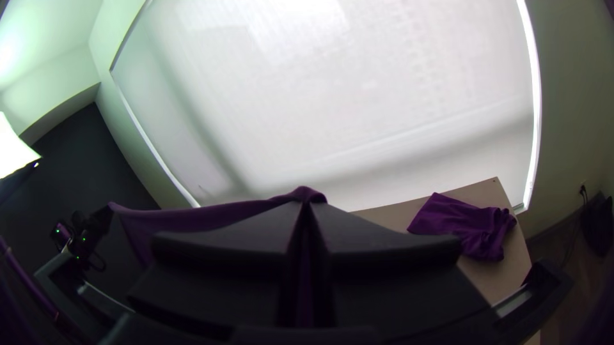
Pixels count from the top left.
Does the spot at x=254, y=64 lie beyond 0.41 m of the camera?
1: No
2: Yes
2
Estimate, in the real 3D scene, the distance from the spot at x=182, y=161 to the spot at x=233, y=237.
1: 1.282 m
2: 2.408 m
1
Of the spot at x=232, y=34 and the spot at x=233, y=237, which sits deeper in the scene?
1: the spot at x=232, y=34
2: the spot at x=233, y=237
1
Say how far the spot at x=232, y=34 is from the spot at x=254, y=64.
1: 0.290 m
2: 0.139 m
2
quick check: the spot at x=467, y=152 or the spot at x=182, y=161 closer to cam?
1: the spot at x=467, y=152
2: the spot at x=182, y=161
1
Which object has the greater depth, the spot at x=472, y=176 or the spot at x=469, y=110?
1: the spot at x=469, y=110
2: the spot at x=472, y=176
2
